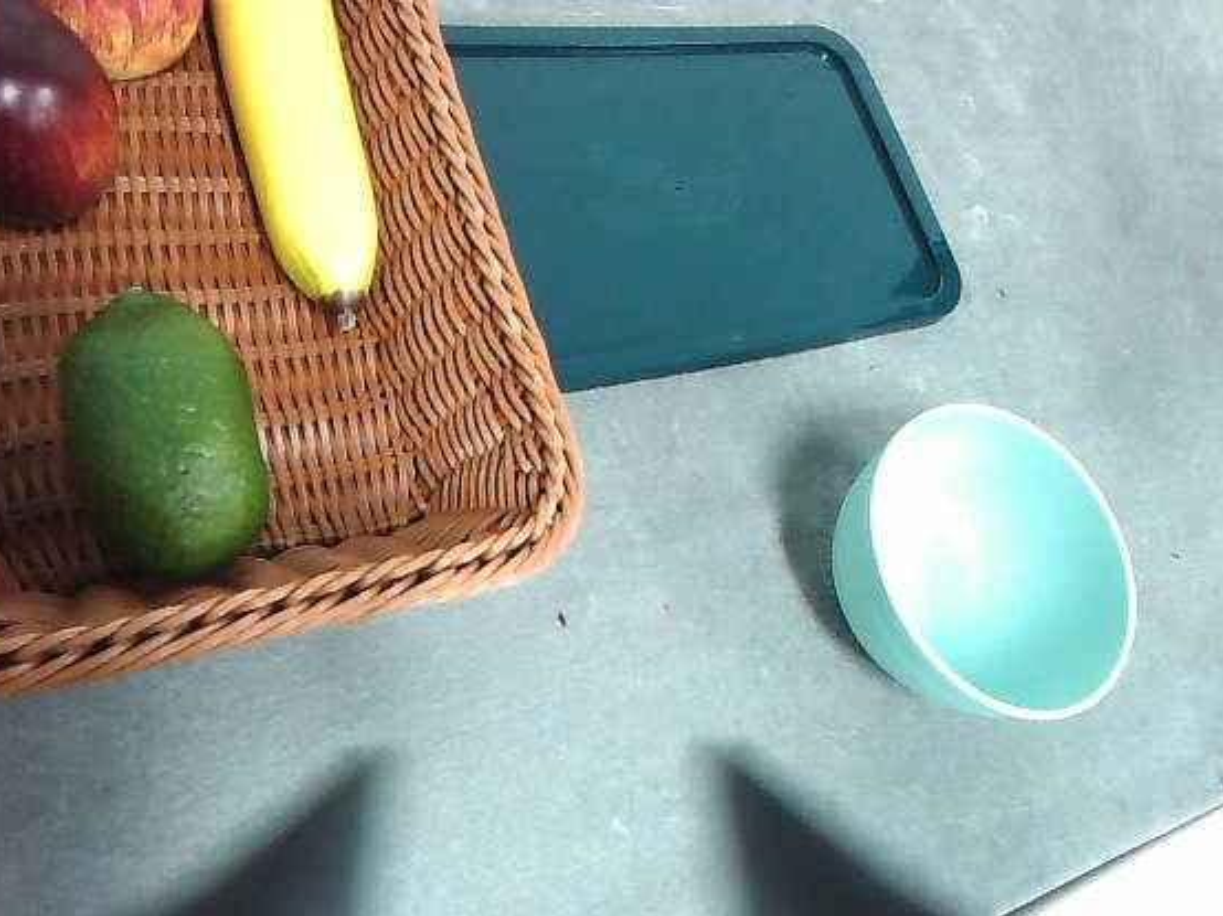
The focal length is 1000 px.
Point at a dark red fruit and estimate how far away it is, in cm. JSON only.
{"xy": [3, 113], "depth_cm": 27.8}
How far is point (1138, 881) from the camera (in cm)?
41.4
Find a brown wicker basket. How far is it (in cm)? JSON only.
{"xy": [493, 473], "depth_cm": 31.8}
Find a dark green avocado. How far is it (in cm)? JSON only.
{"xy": [166, 433], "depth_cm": 27.1}
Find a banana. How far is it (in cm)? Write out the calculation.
Location: (296, 144)
Edge pixels: (251, 171), (363, 145)
Apparent span = sqrt((363 - 251)**2 + (171 - 145)**2) = 115 px
Physical span ~ 3.8 cm
Depth = focal length * physical span / apparent span = 1000 * 3.8 / 115 = 33.0 cm
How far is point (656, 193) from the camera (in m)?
0.439
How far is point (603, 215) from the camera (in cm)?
42.4
